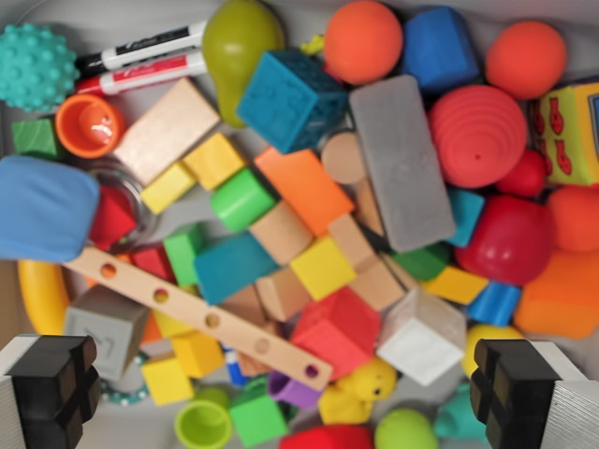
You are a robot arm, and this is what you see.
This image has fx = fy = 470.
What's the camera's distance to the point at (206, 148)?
roughly 40.3 cm
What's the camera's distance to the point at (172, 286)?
roughly 42.0 cm
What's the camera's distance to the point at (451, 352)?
roughly 41.5 cm
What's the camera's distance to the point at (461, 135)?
roughly 36.0 cm
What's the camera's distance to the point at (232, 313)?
roughly 42.7 cm
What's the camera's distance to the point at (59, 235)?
roughly 37.1 cm
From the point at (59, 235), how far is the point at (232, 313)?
roughly 15.5 cm
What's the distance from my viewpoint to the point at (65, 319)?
roughly 39.4 cm
